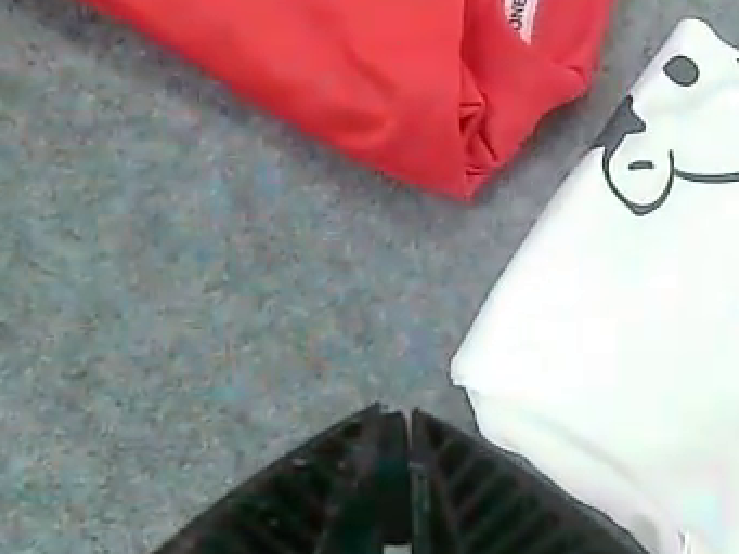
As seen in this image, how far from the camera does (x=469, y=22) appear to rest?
281 millimetres

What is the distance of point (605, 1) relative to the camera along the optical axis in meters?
0.29

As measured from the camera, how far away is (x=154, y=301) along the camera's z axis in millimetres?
283

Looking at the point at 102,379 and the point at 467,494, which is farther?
the point at 102,379

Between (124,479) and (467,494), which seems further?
(124,479)

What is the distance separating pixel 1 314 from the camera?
275 millimetres

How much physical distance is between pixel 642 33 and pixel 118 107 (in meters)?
0.16

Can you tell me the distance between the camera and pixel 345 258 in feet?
0.97

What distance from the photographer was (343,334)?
11.61 inches

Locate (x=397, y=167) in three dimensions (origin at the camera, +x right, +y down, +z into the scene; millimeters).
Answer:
(8, -31, 282)

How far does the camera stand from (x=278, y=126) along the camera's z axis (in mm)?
290

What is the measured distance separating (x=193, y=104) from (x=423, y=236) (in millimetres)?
76

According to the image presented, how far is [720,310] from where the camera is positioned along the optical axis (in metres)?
0.30

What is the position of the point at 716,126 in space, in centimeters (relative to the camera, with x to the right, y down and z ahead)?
(10.8, -4.7, 30.1)

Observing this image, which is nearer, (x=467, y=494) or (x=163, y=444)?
(x=467, y=494)

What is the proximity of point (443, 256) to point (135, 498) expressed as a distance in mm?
113

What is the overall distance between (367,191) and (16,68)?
0.10 m

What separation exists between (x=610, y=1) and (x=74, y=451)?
0.20 m

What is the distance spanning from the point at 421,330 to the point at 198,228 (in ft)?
0.24

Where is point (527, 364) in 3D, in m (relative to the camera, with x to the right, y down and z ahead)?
(0.046, 0.026, 0.283)

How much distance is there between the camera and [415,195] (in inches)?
11.79
